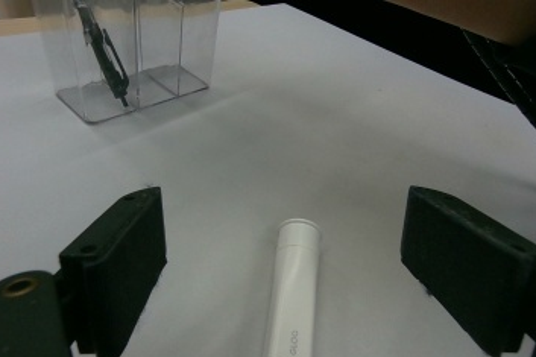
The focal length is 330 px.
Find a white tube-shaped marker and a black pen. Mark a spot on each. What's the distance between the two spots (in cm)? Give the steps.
White tube-shaped marker: pixel (293, 293), depth ≈ 15.5 cm
Black pen: pixel (104, 52), depth ≈ 22.2 cm
Offset in the image plane ≈ 18.6 cm
Depth offset = 22.2 - 15.5 = 6.7 cm
Straight-line distance = √(offset in the image plane² + depth offset²) = √(18.6² + 6.7²) = 19.8 cm
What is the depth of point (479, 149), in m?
0.34
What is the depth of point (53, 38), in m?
0.23
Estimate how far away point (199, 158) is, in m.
0.25
